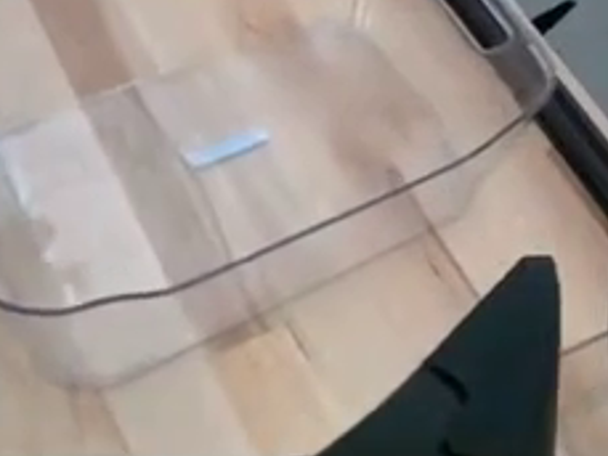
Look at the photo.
Q: From where this photo was taken, how far away is pixel (250,136)?
A: Pixel (250,136) has a depth from the camera of 48.3 cm.
Q: Could you tell me how far apart pixel (606,314) and pixel (306,391) really are?
A: Pixel (306,391) lies at a distance from pixel (606,314) of about 16.3 cm.
Q: Determine the distance from pixel (604,104) to pixel (250,136).
A: The segment joining pixel (604,104) and pixel (250,136) has a length of 141.2 cm.
Q: Tell which is farther away: pixel (306,391) or pixel (604,104).
A: Out of pixel (306,391) and pixel (604,104), the one further from the camera is pixel (604,104).
